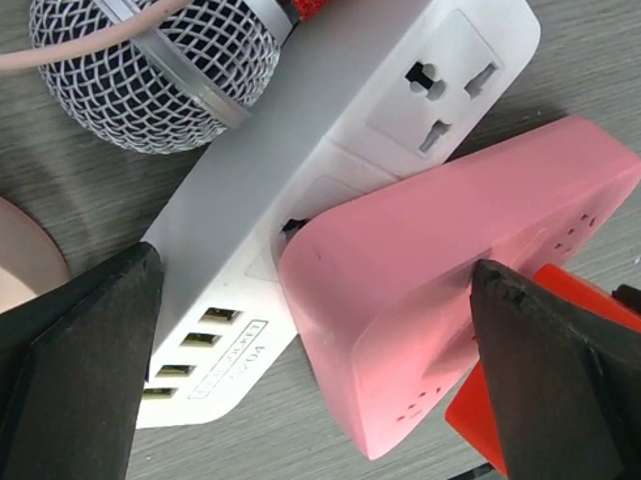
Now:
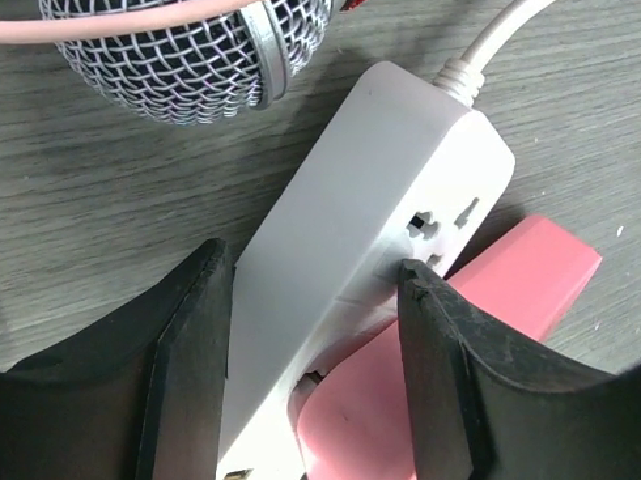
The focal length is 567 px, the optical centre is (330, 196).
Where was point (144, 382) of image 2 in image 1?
on the gripper
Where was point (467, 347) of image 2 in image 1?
on the gripper
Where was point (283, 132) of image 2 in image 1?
hidden
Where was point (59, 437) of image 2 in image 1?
on the gripper
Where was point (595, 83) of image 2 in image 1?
out of view
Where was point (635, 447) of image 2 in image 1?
on the gripper
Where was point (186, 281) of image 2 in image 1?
on the gripper
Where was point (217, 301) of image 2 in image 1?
on the gripper
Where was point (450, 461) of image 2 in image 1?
on the gripper
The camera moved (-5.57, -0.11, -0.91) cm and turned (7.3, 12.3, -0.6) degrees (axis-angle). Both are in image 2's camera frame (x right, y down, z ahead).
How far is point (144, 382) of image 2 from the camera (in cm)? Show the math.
Match in image 1: it moves with the camera, so can't triangulate
Estimated depth ~ 7.1 cm
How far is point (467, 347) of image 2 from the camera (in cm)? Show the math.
Match in image 1: it moves with the camera, so can't triangulate
Estimated depth ~ 8.3 cm
